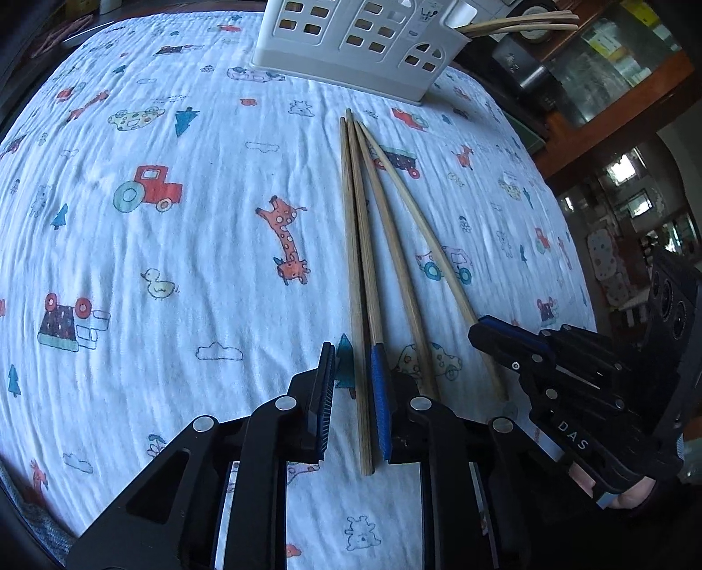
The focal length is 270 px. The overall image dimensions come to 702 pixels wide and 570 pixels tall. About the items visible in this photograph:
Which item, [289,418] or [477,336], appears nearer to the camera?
[289,418]

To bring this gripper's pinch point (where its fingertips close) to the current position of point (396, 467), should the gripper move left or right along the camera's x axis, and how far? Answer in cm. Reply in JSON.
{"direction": "right", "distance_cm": 2.3}

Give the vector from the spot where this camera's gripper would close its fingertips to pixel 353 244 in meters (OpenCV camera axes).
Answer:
(0.000, -0.057, 0.020)

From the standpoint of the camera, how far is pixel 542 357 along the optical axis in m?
0.125

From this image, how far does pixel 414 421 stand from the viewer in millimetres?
74

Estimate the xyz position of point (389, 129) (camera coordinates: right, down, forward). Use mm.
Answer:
(31, -134, 208)

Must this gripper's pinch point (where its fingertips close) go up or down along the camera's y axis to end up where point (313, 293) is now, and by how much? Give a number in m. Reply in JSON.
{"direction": "up", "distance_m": 0.029}

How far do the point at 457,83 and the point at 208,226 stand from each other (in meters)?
0.487

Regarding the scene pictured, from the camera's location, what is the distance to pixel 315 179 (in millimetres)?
159

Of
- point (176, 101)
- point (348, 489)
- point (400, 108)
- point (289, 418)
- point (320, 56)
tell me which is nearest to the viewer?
point (289, 418)

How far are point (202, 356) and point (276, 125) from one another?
15.6 centimetres

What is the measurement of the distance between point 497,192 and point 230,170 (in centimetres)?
25.6

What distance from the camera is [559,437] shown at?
0.083 metres

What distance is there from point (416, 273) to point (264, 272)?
3.56 inches

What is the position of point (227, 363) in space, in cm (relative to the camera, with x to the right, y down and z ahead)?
(-5.7, 3.6, 10.9)

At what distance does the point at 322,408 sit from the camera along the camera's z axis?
0.080 metres

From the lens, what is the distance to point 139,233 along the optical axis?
0.106 m

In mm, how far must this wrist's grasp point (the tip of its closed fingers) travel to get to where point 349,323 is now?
17

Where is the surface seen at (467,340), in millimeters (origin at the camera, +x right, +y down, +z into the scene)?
(76, 38, 166)

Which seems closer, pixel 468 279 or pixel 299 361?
pixel 299 361

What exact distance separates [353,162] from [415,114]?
0.136 m

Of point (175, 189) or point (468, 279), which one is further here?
point (468, 279)

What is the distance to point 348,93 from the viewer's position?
0.694 ft

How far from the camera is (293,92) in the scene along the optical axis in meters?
0.184

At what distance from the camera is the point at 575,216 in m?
2.784

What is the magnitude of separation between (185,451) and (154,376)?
5.8cm

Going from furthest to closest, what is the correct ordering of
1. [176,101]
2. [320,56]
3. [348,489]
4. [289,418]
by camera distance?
[320,56], [176,101], [348,489], [289,418]
